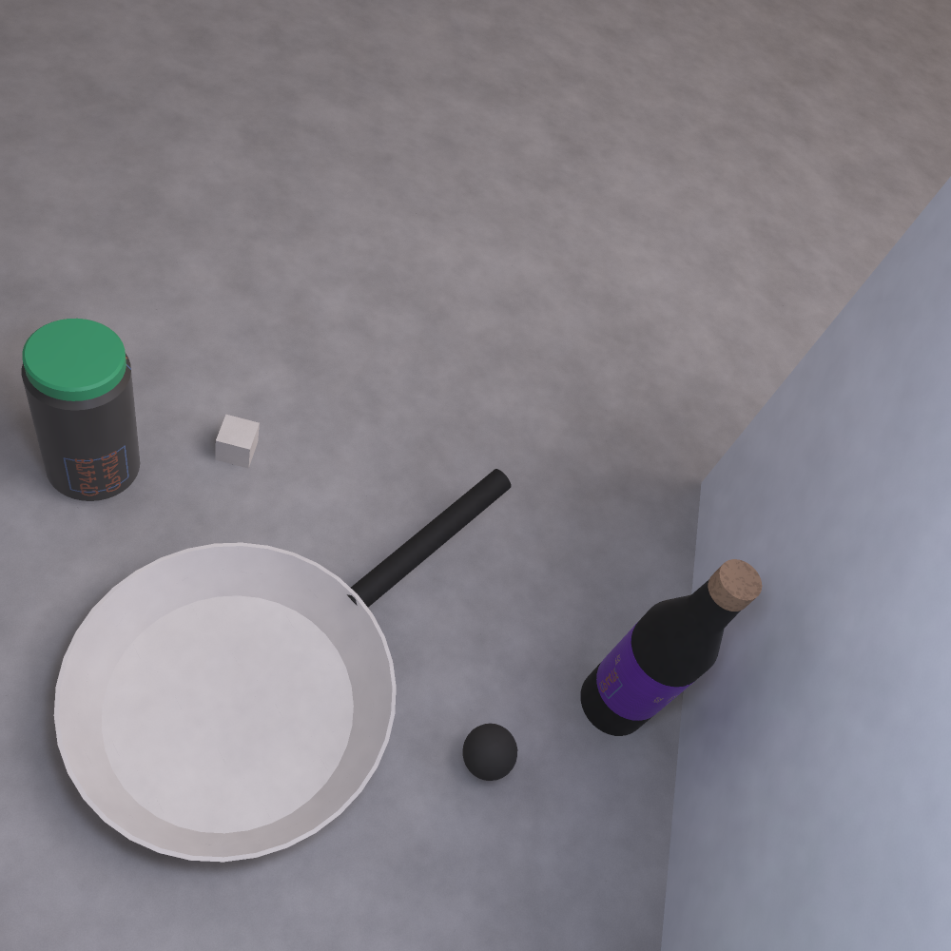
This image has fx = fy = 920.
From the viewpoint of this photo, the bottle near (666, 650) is 654 millimeters away.
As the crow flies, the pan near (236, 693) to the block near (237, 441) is 220 millimeters.
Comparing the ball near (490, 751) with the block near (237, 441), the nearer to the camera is the ball.
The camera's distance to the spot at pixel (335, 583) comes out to 739 millimeters.
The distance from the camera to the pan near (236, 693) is 709 millimeters.
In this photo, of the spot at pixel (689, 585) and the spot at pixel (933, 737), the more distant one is the spot at pixel (689, 585).
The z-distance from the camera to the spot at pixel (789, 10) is 1586 millimeters.
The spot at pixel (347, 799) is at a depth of 647 millimeters.
